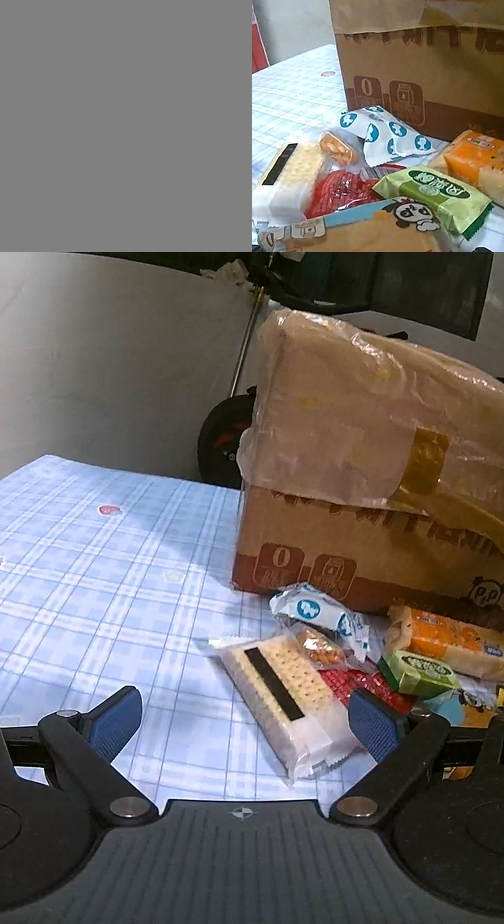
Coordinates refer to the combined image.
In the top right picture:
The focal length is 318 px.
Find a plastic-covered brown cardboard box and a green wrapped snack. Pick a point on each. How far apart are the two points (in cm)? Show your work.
Plastic-covered brown cardboard box: at (496, 20), depth ≈ 18.4 cm
Green wrapped snack: at (433, 194), depth ≈ 19.1 cm
Gap in the image plane ≈ 12.6 cm
Depth gap = 19.1 - 18.4 = 0.7 cm
Straight-line distance = sqrt(gap in the image plane^2 + depth gap^2) = sqrt(12.6^2 + 0.7^2) = 12.6 cm
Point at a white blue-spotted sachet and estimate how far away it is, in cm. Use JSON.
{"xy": [390, 139], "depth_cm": 24.8}
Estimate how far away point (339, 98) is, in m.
0.401
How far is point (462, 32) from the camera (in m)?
0.208
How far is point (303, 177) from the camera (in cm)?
23.0
